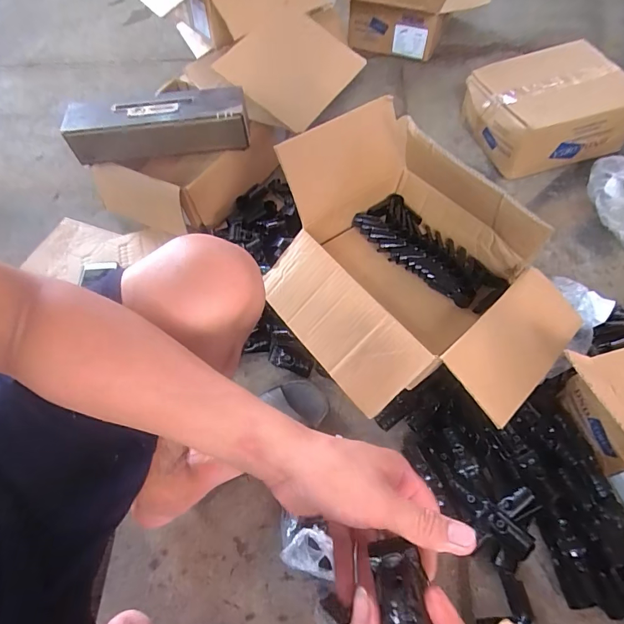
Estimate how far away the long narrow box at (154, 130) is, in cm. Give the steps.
Edges: (61, 136), (247, 114)
Real span ≈ 41.6 cm
Span in pixels = √((247 - 61)² + (136 - 114)²) = 187 px
Focal length ≈ 410 px
Depth = focal length × real span / span in pixels = 410 × 41.6 / 187 = 91.2 cm
